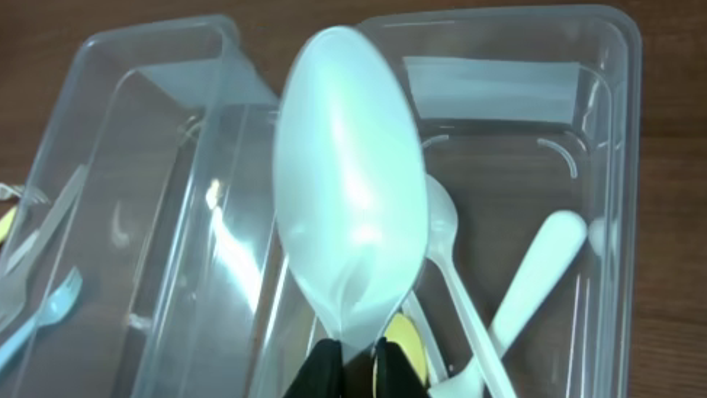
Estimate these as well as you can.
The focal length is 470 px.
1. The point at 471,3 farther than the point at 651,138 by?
Around 0.071 m, I think.
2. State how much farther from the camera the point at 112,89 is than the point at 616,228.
My estimate is 0.085 m.
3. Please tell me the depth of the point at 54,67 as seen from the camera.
Approximately 0.493 m.
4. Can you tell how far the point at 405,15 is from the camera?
About 0.226 m from the camera.
